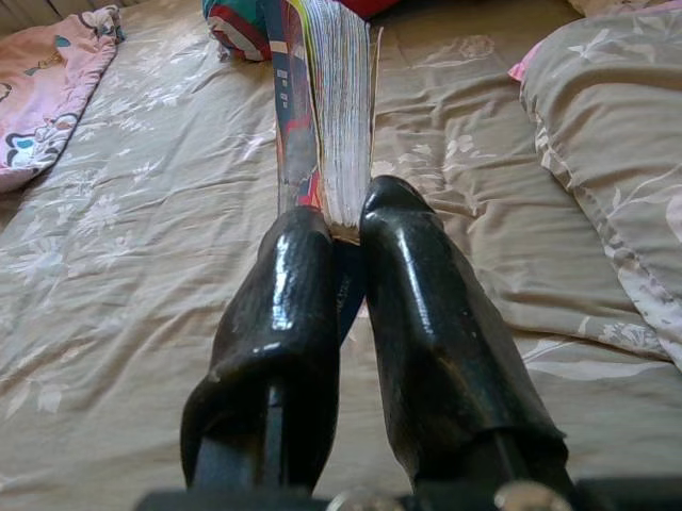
depth difference (point (7, 109) farther than point (27, 171)): 193 mm
depth reading for point (597, 97): 449 mm
Distance (point (27, 171), point (597, 97)): 889 mm
depth reading for point (582, 346): 372 mm
distance between point (512, 59) and point (582, 346): 509 mm
depth reading for point (466, 174): 558 mm
